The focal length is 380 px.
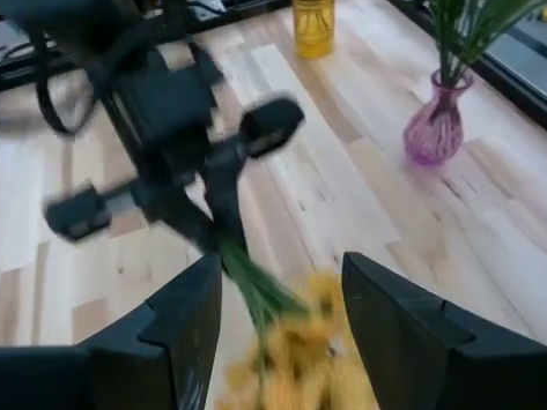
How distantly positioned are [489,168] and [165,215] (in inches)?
14.94

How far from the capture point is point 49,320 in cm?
37.3

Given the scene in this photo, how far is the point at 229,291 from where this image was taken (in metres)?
0.38

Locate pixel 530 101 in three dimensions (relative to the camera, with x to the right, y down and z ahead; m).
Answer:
(0.316, -0.129, 0.485)

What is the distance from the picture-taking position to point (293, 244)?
0.41 metres

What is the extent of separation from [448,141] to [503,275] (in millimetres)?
143

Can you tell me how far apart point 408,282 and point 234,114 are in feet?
1.61

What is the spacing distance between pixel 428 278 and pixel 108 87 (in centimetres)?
32.3

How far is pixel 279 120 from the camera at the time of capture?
26.6 cm

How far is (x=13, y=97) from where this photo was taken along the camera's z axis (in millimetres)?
640

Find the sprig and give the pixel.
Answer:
(294, 332)

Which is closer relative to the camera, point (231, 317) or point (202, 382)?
point (202, 382)

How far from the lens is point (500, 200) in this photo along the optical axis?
1.366 ft

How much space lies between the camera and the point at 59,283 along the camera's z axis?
399 millimetres

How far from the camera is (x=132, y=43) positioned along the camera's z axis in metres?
0.23

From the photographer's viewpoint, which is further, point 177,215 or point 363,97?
point 363,97

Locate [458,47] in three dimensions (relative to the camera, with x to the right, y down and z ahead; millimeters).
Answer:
(158, -135, 333)

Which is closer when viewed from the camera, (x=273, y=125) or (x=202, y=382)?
(x=202, y=382)
